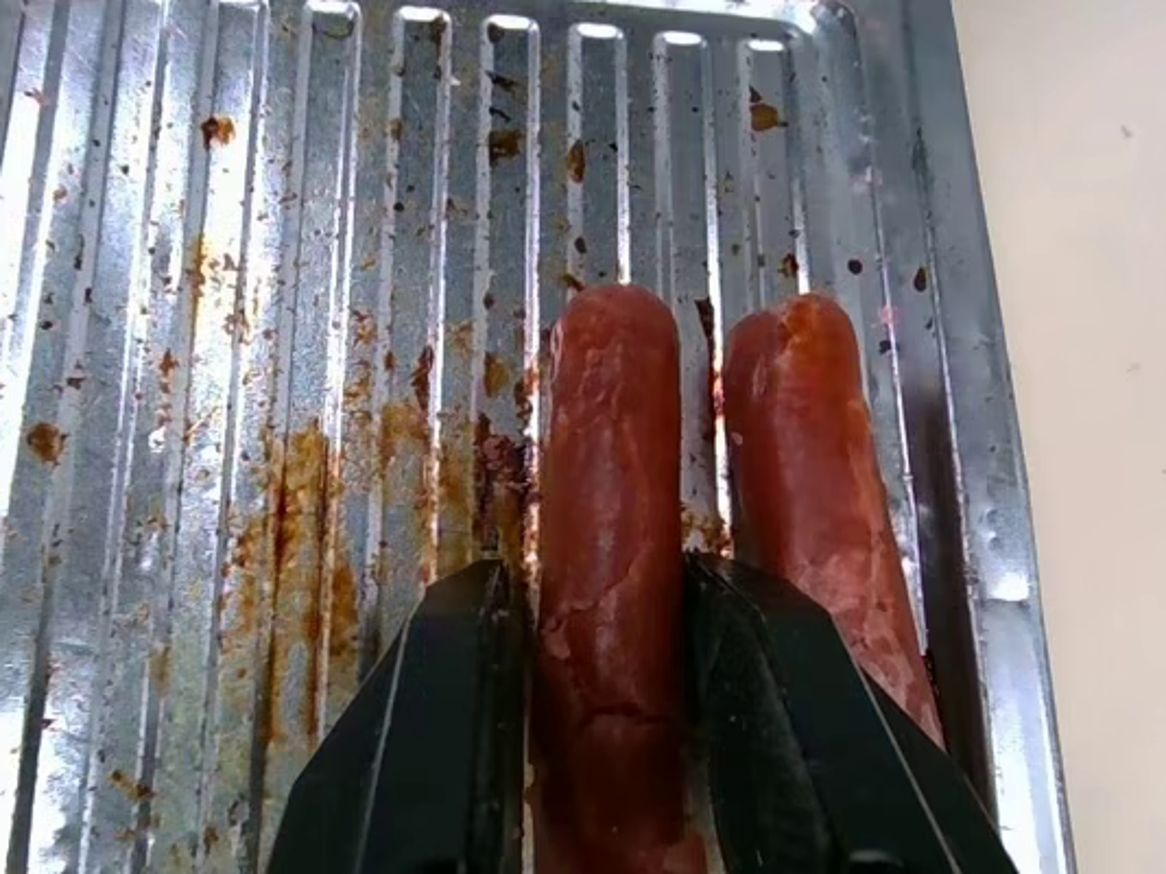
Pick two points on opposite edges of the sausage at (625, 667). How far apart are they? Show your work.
True size ≈ 1.5 cm
Opposite edges: (535, 671), (681, 665)
Apparent size = √((681 - 535)² + (671 - 665)²) = 146 px
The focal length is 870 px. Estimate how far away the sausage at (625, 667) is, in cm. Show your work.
Depth = focal length × true size / apparent size = 870 × 1.5 / 146 = 8.9 cm
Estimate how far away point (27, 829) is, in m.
0.10
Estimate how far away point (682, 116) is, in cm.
12.9
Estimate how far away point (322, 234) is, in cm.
12.1
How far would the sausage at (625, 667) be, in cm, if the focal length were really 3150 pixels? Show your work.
Depth = focal length × true size / apparent size = 3150 × 1.5 / 146 = 32.4 cm
